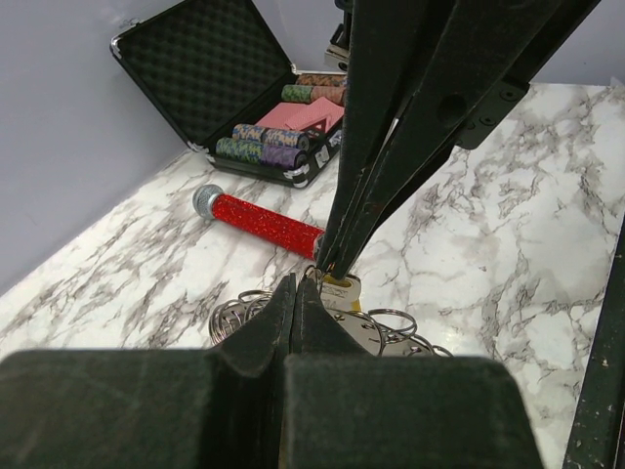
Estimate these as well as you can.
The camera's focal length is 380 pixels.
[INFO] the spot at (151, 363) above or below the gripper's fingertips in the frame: Below.
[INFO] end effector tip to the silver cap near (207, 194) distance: 435 millimeters.
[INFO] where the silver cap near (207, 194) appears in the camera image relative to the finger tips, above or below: Above.
